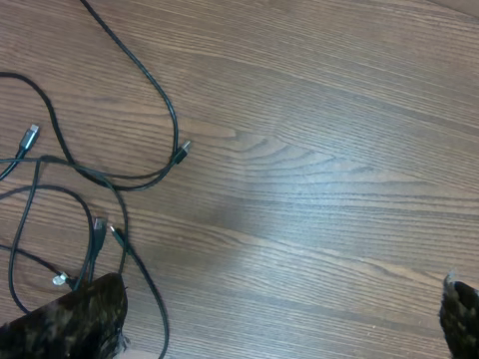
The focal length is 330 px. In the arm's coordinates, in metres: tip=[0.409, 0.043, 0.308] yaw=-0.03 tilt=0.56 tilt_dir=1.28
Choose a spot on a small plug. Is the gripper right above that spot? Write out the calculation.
Small plug: pixel (29, 140)
Spot straight below the gripper: (246, 226)
Offset right in the picture ≈ -0.249 m
Offset up in the picture ≈ 0.097 m
Picture right, in the arm's axes = (cos(yaw), sin(yaw)) = (cos(-0.03), sin(-0.03)) = (1.000, -0.030)
Picture up, in the arm's axes = (-sin(yaw), cos(yaw)) = (0.030, 1.000)
Move = offset right * picture right + offset up * picture up = -0.249 * (1.000, -0.030) + 0.097 * (0.030, 1.000) = (-0.246, 0.104) m
Goal = tip + move = (0.409, 0.043) + (-0.246, 0.104) = (0.163, 0.147) m
Length of the move = sqrt((-0.246)^2 + 0.104^2) = 0.267 m
Lined up (within 0.02 m)? 0.267 >= 0.02, so no
